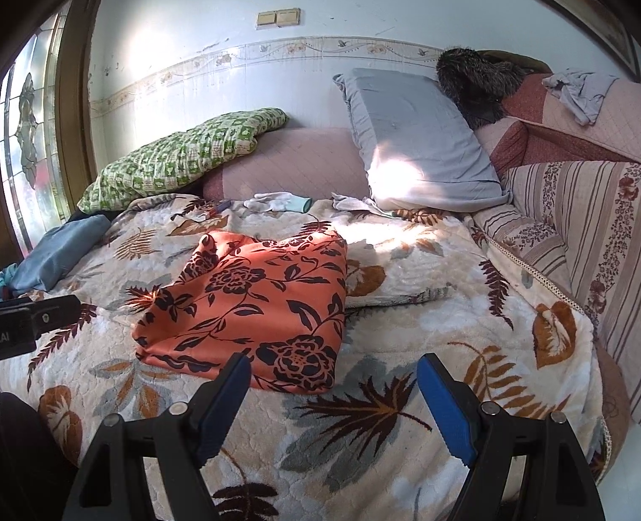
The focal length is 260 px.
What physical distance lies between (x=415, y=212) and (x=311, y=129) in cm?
43.6

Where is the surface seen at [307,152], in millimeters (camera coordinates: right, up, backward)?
(-38, 312, -704)

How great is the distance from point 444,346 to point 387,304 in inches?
4.14

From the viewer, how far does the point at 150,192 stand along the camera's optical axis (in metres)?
0.663

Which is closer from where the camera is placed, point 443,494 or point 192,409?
point 192,409

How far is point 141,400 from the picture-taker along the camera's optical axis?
0.203m

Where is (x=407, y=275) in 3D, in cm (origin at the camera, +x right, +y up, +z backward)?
(14.5, -2.3, -41.9)

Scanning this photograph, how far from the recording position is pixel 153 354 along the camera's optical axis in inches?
8.87

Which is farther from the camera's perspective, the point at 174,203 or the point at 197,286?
the point at 174,203

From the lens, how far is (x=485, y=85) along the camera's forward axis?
0.581 metres

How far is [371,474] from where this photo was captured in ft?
0.524

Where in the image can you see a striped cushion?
[589,240]

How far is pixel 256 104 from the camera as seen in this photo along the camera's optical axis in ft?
2.889

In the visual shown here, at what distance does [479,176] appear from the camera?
55.3 cm

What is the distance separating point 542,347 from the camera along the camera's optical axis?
0.250 m

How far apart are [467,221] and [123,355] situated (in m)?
0.731

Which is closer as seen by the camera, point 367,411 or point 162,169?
point 367,411

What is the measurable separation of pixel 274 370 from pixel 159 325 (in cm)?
14.9
